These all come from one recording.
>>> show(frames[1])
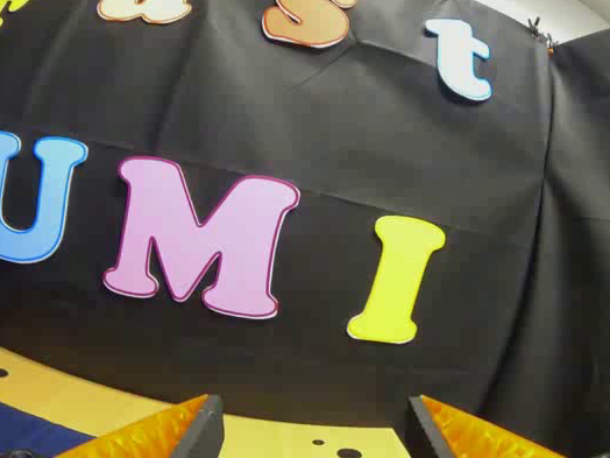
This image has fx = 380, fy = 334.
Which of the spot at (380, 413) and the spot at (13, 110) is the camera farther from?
the spot at (380, 413)
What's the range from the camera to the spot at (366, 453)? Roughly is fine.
635 mm
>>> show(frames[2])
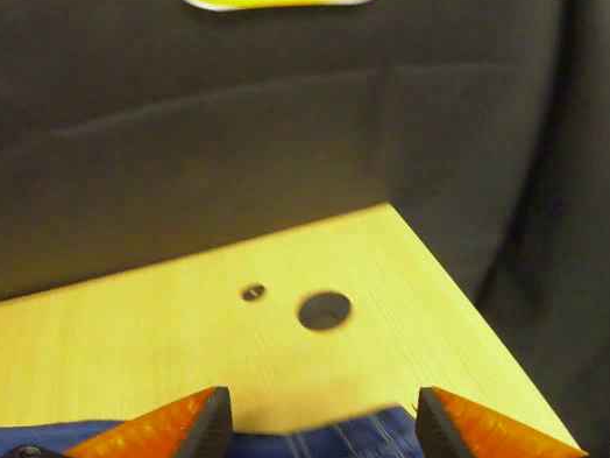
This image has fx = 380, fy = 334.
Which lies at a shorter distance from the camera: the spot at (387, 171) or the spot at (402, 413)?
the spot at (402, 413)
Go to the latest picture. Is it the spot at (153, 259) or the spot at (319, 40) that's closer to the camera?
the spot at (319, 40)
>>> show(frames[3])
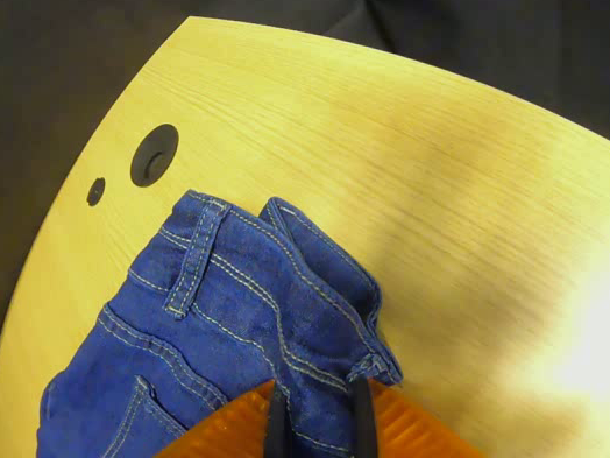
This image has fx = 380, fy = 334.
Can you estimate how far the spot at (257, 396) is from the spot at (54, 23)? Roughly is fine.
360 mm
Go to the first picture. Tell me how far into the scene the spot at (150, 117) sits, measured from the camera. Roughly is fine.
668 mm
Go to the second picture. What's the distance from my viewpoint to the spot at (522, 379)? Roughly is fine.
255 mm
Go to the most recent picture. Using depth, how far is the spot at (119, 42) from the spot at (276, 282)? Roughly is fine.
316 mm
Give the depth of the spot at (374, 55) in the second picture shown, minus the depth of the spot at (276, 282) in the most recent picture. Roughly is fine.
129 mm
